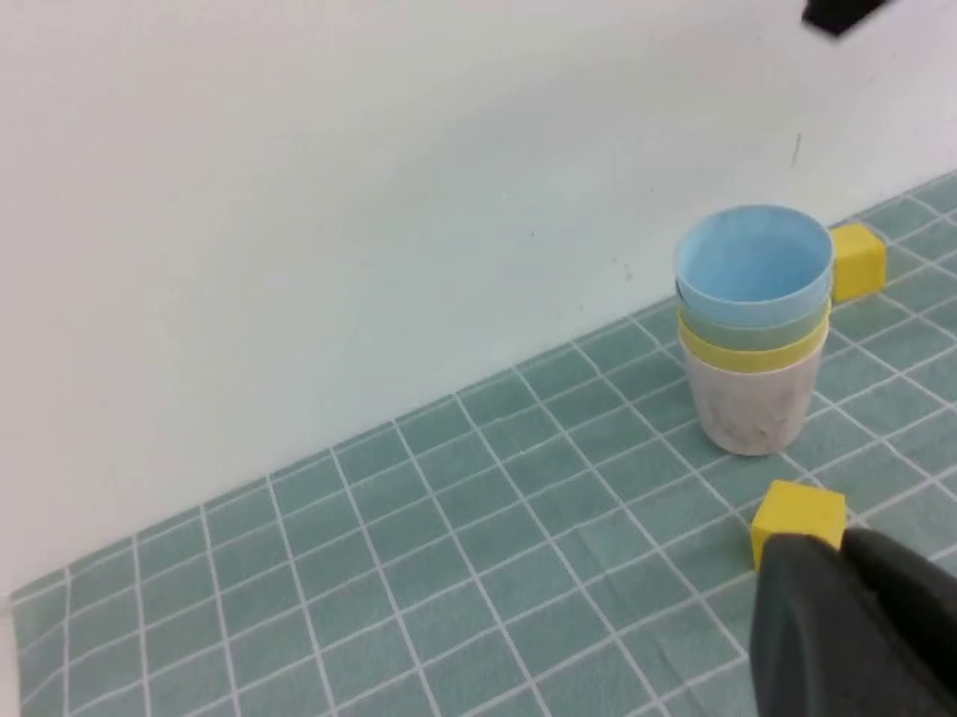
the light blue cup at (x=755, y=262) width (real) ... 3.0 inches
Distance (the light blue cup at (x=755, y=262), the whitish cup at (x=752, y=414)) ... 3.4 inches
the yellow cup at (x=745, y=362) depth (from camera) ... 19.2 inches
